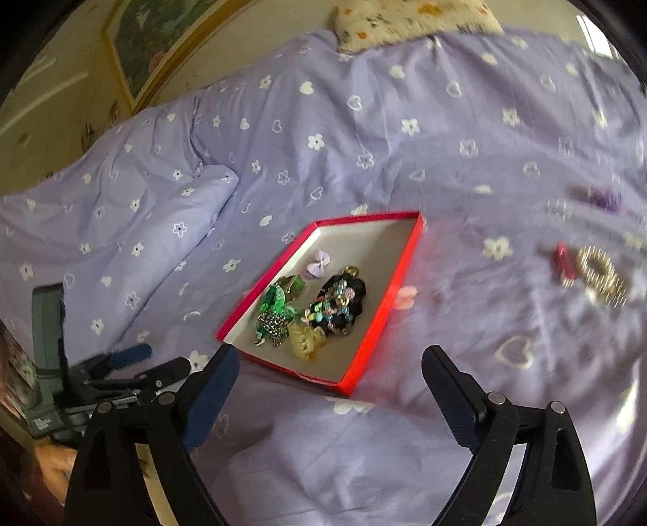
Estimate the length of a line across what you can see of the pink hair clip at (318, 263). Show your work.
Physical span: about 4.8 cm
Endpoints: (311, 278), (324, 251)
Span in pixels = sqrt((324 - 311)^2 + (278 - 251)^2) = 30 px
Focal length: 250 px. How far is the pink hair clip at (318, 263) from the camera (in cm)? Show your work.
Distance from the camera = focal length * physical span / span in pixels = 250 * 4.8 / 30 = 40.0 cm
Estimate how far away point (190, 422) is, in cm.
6.1
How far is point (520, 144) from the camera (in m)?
0.35
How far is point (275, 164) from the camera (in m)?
0.66
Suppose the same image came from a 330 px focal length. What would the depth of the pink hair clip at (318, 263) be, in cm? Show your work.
Distance from the camera = focal length * physical span / span in pixels = 330 * 4.8 / 30 = 52.8 cm
